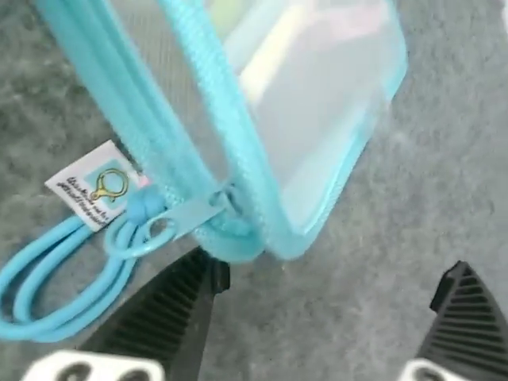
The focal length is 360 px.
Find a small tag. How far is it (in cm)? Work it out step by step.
Location: (91, 185)
Edge pixels: (71, 208), (126, 158)
Apparent span = sqrt((126 - 71)^2 + (208 - 158)^2) = 74 px
Physical span ≈ 3.1 cm
Distance = focal length * physical span / apparent span = 360 * 3.1 / 74 = 15.1 cm
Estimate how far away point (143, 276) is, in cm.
16.4
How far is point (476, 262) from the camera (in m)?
0.289
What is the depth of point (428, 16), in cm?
27.2
